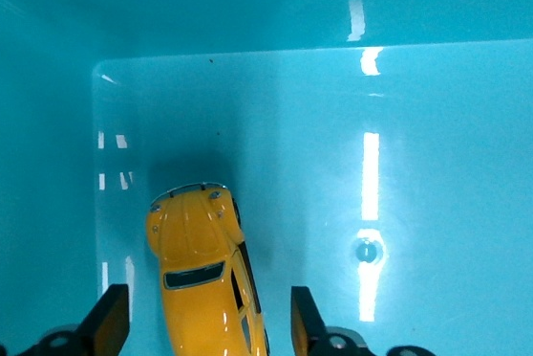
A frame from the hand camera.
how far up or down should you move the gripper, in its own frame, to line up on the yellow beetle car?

down 0.2 cm

